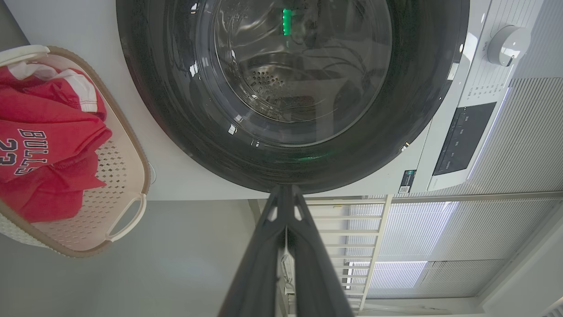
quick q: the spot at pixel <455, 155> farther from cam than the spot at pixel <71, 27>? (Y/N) Y.
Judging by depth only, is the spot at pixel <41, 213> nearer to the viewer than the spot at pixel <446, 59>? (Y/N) N.
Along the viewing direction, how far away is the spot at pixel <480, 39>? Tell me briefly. Maybe 314 mm.
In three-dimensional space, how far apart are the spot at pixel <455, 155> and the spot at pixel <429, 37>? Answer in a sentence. It comes to 273 mm.
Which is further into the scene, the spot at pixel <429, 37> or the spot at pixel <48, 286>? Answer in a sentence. It's the spot at pixel <48, 286>.
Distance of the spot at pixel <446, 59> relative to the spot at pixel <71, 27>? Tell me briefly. About 571 mm apart.
